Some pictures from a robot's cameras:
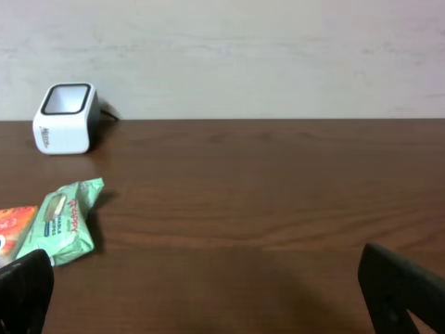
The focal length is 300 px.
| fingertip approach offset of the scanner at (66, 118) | 38cm |
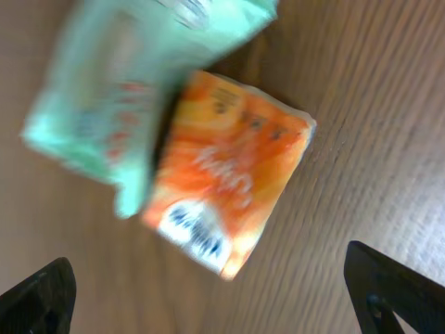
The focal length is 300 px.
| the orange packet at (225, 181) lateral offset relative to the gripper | right by 1cm |
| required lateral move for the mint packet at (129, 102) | left |
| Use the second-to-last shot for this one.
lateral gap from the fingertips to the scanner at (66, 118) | left by 21cm |
